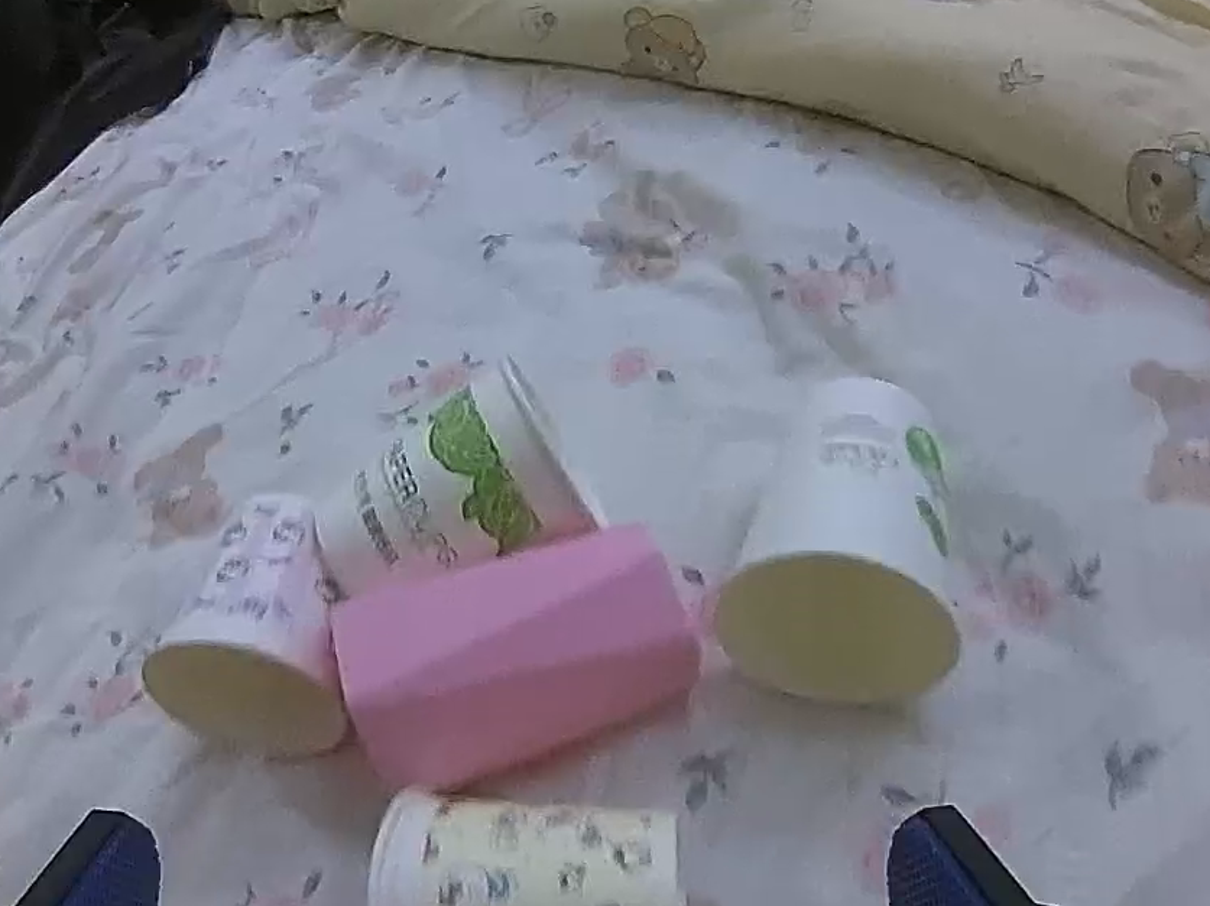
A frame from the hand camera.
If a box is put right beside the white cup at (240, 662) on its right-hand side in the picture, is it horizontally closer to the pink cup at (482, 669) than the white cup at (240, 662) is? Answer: Yes.
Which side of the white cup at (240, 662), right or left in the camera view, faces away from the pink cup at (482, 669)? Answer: Left.
